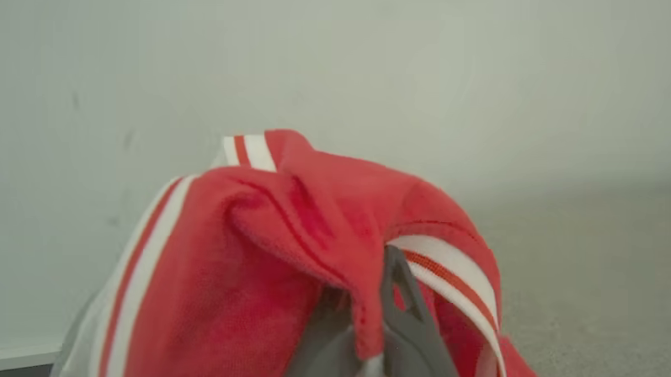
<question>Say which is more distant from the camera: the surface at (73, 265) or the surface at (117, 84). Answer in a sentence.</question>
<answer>The surface at (73, 265) is farther.</answer>
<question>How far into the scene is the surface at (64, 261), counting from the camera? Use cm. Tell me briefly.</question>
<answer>Approximately 45.7 cm.</answer>
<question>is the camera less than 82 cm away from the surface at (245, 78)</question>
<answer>yes</answer>
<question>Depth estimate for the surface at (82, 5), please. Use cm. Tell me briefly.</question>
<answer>Approximately 33.4 cm.</answer>
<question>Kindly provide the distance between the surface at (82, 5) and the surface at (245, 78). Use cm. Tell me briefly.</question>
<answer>Roughly 12.2 cm.</answer>
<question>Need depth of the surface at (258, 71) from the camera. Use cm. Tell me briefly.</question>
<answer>Approximately 37.9 cm.</answer>
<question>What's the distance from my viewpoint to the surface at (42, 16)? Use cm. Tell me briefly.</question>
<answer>Roughly 33.5 cm from the viewpoint.</answer>
